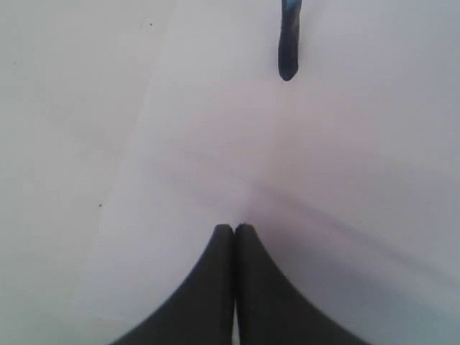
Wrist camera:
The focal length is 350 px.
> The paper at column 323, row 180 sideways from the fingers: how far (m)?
0.037 m to the right
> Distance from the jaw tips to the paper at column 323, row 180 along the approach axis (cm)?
roughly 3.0 cm
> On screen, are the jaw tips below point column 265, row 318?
no
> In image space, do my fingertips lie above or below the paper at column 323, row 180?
below
